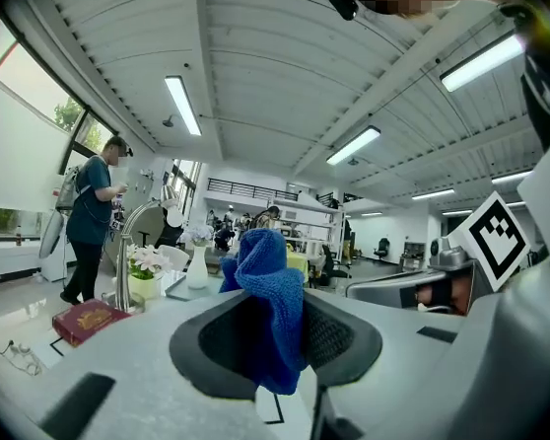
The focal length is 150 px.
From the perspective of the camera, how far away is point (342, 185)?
422.7 centimetres

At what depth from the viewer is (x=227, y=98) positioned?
5.730 feet

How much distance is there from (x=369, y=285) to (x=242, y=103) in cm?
255.8

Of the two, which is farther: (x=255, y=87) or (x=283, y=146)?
(x=283, y=146)

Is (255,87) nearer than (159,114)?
Yes

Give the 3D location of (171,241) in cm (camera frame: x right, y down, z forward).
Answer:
(-191.2, 40.4, 242.9)

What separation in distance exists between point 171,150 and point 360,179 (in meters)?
5.306

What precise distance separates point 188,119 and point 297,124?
5.631 ft

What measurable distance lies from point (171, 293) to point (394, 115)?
2.969 meters

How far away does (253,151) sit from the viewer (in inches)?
130.45

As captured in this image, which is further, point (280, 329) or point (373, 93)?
point (373, 93)

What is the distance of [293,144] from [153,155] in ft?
11.951

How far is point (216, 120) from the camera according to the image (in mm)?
2078

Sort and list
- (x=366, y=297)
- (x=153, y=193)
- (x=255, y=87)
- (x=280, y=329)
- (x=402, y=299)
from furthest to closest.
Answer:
1. (x=153, y=193)
2. (x=255, y=87)
3. (x=366, y=297)
4. (x=402, y=299)
5. (x=280, y=329)

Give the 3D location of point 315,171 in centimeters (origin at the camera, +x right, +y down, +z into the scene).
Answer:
(112.5, -133.9, 388.8)

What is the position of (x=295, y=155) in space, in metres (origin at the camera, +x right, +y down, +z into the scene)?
(0.471, -1.499, 3.260)

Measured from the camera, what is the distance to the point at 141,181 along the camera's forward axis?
7.917 ft

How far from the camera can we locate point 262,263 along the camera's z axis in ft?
0.296

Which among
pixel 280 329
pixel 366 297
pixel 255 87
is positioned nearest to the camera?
pixel 280 329

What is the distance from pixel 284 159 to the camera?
11.515 feet

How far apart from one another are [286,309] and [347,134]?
9.573 ft

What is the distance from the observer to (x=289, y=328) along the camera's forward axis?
0.231 feet

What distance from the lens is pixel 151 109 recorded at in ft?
5.909
